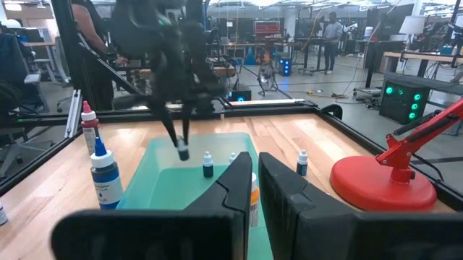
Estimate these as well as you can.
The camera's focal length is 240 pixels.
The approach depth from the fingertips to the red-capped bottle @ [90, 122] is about 0.259 m.
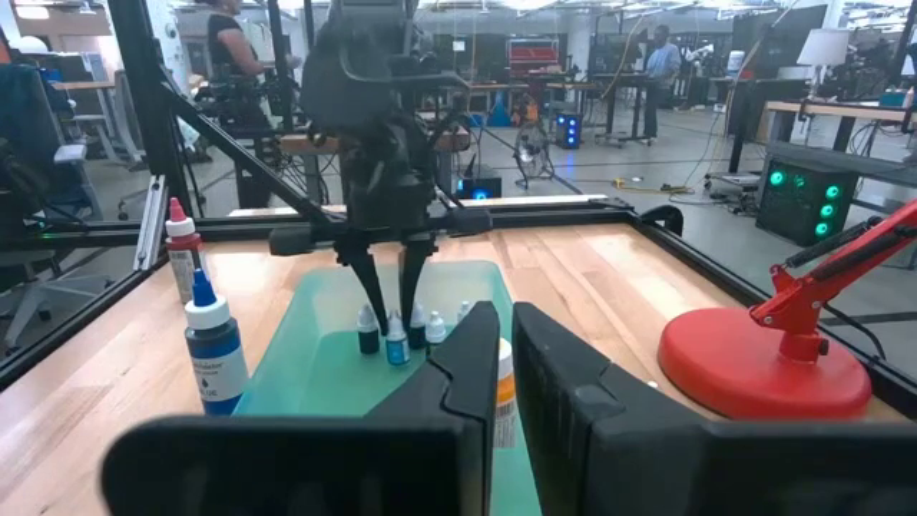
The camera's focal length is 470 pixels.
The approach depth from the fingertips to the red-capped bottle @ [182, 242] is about 0.266 m.
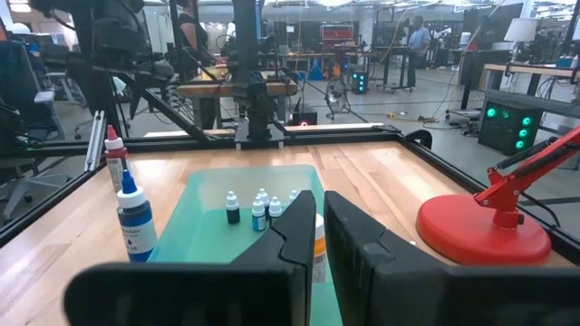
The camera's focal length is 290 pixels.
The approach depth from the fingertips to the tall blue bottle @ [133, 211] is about 0.150 m.
